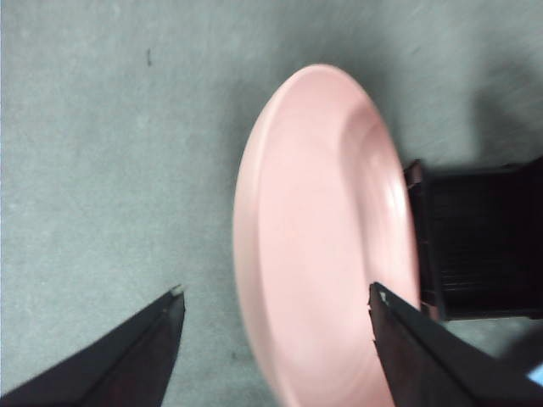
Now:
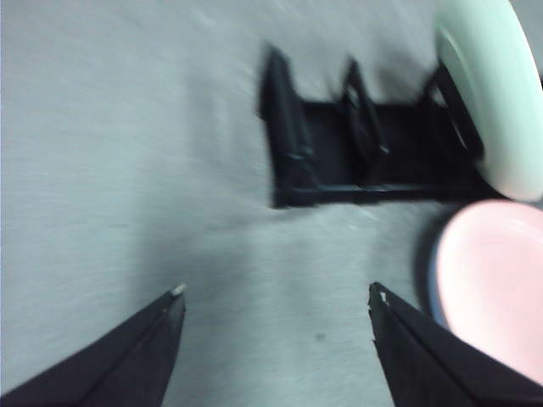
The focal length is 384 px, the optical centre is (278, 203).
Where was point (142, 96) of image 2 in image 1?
[159, 176]
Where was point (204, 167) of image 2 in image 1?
[227, 273]
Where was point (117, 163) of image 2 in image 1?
[136, 271]
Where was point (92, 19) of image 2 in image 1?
[99, 62]
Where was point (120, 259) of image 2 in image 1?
hidden
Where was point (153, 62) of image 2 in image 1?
[170, 121]
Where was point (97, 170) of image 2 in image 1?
[117, 281]
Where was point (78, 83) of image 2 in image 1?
[92, 164]
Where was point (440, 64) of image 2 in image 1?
out of view
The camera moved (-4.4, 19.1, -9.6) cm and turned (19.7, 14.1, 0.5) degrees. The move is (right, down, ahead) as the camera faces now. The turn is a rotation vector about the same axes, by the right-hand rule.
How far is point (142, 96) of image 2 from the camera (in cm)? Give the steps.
In image 1: (159, 176)
Lens distortion: small
Without the rotation = (159, 176) rotated by (-19.7, -14.1, -0.5) degrees = (36, 318)
Shift in y = 318 − 96 = 222 px
Pixels from centre = 318 − 203 = 115 px
Depth = (focal length × move down − pixels from centre × move ahead) / shift = (384 × 19.1 − 115 × (-9.6)) / 222 = (7334.4 − (-1104)) / 222 = 8438.4 / 222 = 38.0 cm
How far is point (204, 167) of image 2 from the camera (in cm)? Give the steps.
In image 1: (227, 273)
Lens distortion: small
Without the rotation = (227, 273) rotated by (-19.7, -14.1, -0.5) degrees = (111, 438)
Shift in y = 438 − 167 = 271 px
Pixels from centre = 438 − 203 = 235 px
Depth = (focal length × move down − pixels from centre × move ahead) / shift = (384 × 19.1 − 235 × (-9.6)) / 271 = (7334.4 − (-2256)) / 271 = 9590.4 / 271 = 35.4 cm
